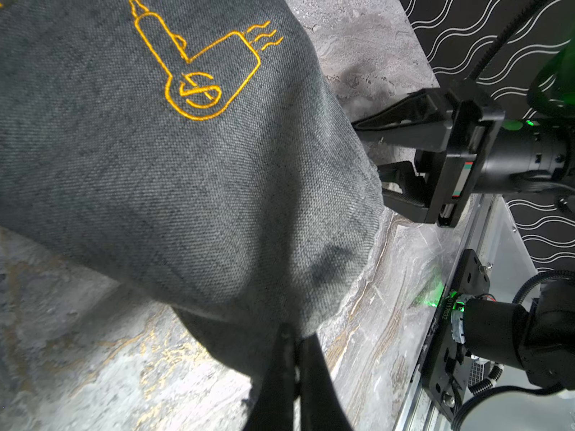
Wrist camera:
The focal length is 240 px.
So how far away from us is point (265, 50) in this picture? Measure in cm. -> 14.4 centimeters
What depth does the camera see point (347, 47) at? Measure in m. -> 0.266 meters
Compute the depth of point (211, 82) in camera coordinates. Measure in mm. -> 124 millimeters
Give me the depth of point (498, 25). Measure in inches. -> 13.0 inches
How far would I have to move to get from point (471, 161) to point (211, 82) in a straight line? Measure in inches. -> 7.0 inches
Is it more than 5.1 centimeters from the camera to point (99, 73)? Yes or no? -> Yes
